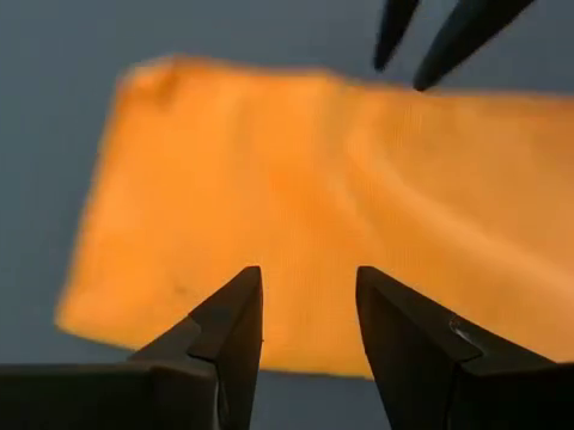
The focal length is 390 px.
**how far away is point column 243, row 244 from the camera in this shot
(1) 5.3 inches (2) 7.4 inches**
2

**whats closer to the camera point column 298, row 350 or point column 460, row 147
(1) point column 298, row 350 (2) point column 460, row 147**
1

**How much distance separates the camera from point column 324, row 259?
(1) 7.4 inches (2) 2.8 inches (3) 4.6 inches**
1

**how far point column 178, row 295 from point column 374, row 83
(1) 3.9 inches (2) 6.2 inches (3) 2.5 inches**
2

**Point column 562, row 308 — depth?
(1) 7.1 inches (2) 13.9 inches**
1

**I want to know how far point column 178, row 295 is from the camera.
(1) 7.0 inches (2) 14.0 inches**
1

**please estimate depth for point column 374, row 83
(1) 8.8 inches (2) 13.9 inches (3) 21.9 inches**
1

